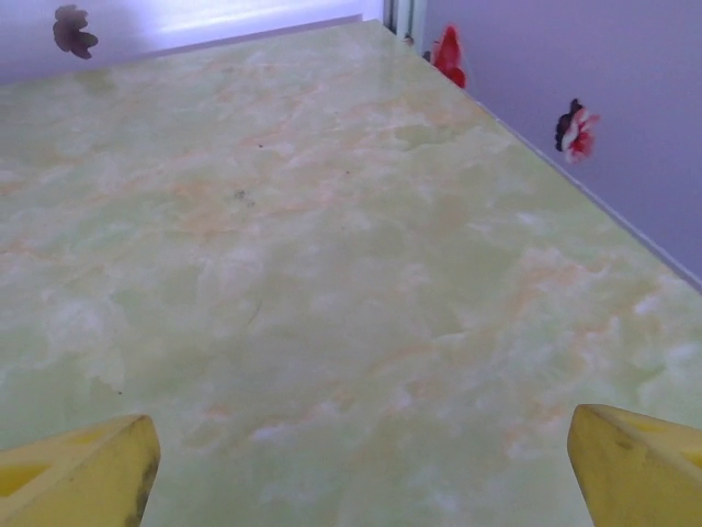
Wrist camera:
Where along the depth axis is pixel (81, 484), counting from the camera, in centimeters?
7.1
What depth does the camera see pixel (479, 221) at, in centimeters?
23.8
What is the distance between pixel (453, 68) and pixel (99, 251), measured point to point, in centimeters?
37.3
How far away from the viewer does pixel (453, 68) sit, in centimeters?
43.7
